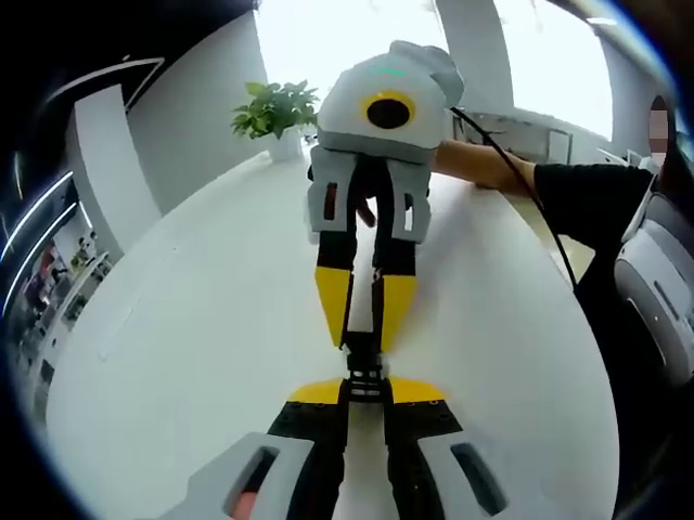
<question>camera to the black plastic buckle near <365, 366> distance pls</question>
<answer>The black plastic buckle near <365, 366> sits 12.9 centimetres from the camera.</answer>
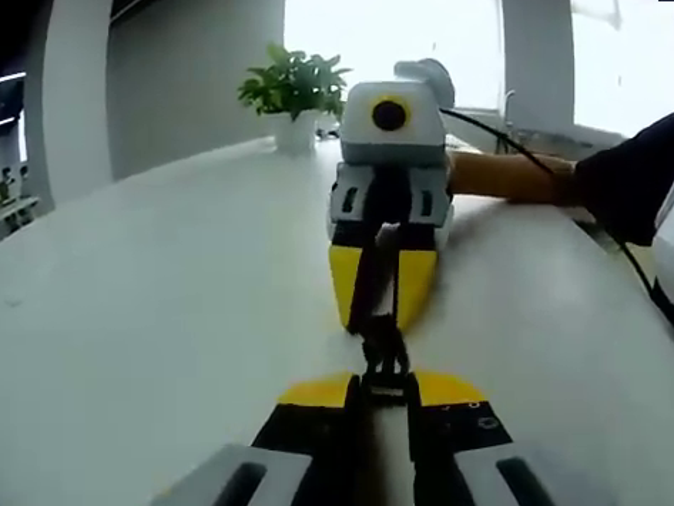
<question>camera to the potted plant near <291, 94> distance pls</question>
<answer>The potted plant near <291, 94> sits 81.0 centimetres from the camera.</answer>
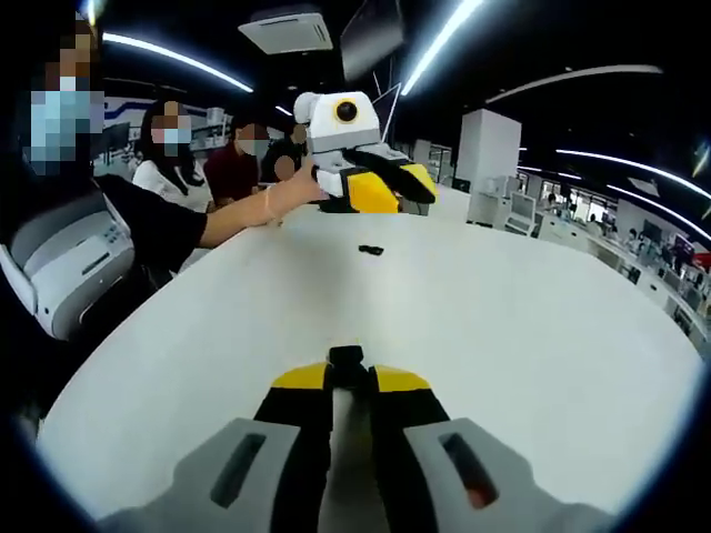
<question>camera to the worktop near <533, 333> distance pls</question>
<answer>The worktop near <533, 333> sits 16.0 centimetres from the camera.</answer>
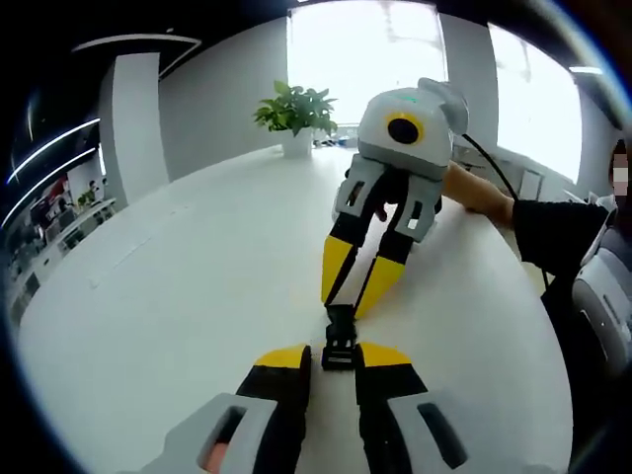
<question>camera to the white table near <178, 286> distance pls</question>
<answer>The white table near <178, 286> sits 18.2 centimetres from the camera.</answer>
